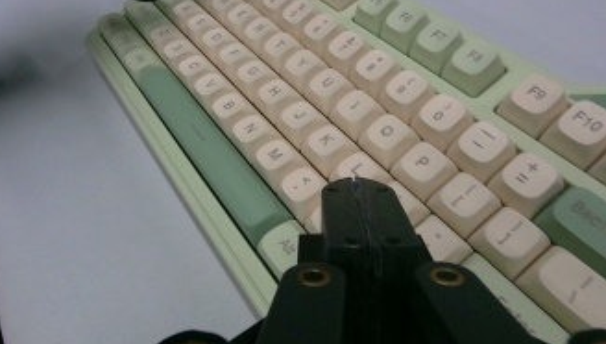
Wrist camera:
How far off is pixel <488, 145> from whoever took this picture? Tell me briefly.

Around 136 mm.

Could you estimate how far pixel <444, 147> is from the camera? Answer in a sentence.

The depth is 145 mm.

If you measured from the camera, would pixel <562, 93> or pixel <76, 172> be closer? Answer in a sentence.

The closer one is pixel <562, 93>.

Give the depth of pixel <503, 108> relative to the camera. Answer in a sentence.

The camera is 147 mm from pixel <503, 108>.

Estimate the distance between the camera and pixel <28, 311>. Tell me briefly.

About 178 mm from the camera.

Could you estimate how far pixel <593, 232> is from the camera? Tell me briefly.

Somewhere near 112 mm.

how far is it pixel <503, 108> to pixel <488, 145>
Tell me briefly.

Around 21 mm, point to point.

